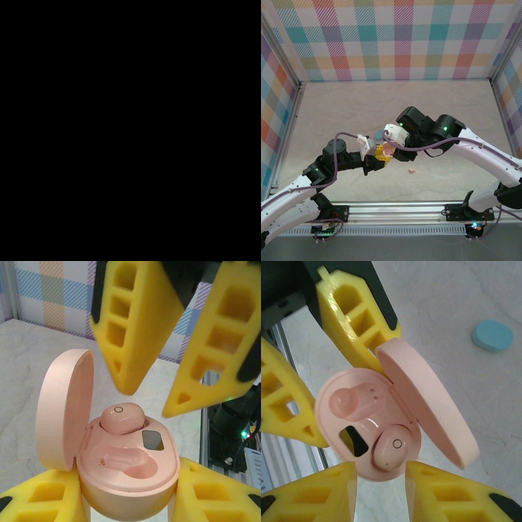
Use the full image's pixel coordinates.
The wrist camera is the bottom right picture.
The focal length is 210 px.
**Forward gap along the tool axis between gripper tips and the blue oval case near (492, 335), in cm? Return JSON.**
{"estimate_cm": 27}

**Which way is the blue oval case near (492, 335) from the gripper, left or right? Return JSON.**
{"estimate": "right"}

